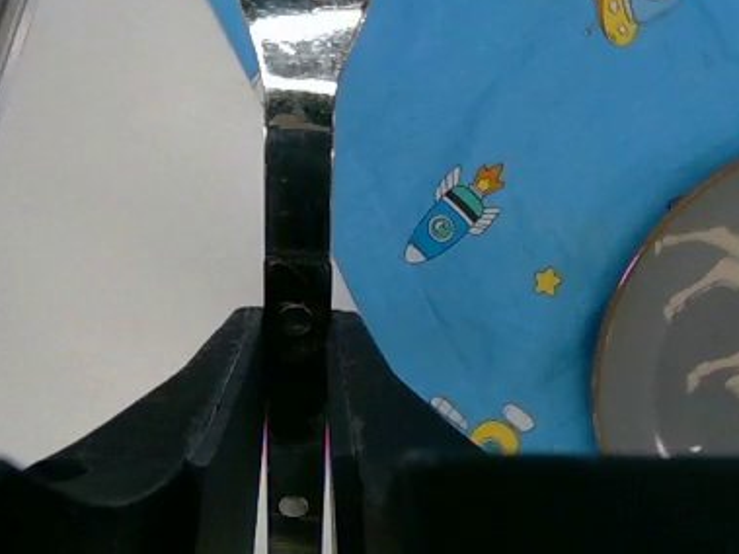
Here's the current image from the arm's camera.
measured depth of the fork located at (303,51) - 11.9 cm
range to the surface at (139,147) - 34.0 cm
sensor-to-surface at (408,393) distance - 10.0 cm
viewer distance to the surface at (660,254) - 32.1 cm
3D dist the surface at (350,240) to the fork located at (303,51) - 22.2 cm
